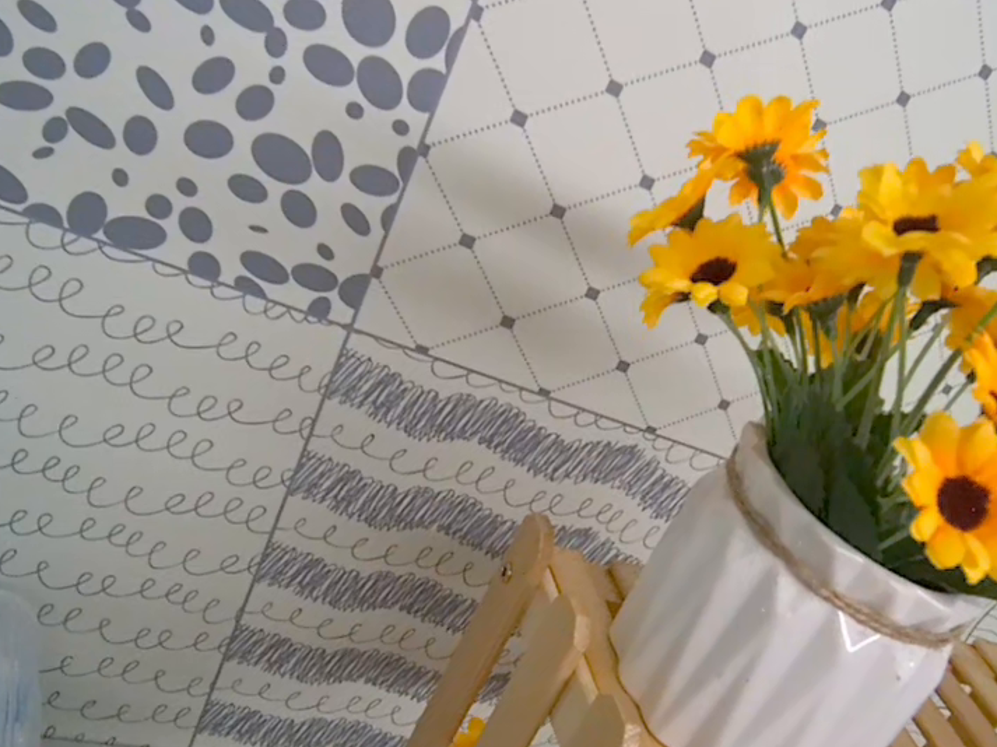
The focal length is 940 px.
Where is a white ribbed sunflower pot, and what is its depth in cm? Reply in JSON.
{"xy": [778, 684], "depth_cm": 25.8}
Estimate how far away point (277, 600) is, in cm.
51.4
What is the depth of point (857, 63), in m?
0.44
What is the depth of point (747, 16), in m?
0.41
